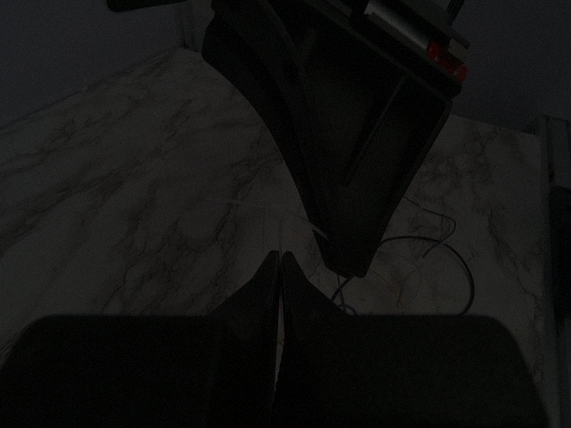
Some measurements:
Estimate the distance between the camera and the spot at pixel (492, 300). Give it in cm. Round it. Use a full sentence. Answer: Measured from the camera, the spot at pixel (492, 300) is 32 cm away.
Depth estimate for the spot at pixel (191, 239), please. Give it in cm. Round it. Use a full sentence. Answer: The estimated depth of the spot at pixel (191, 239) from the camera is 36 cm.
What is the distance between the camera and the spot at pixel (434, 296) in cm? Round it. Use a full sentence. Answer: The spot at pixel (434, 296) lies at roughly 32 cm from the camera.
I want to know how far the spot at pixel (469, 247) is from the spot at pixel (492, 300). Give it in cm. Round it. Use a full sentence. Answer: The distance from the spot at pixel (469, 247) to the spot at pixel (492, 300) is 6 cm.
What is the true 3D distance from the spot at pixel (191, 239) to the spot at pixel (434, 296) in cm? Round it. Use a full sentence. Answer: The vector from the spot at pixel (191, 239) to the spot at pixel (434, 296) has a length of 25 cm.
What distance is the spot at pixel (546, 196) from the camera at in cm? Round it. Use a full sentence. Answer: Seen from the camera, the spot at pixel (546, 196) lies at a depth of 43 cm.
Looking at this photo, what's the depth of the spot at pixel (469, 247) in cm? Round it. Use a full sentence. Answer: The spot at pixel (469, 247) appears at a camera distance of 37 cm.
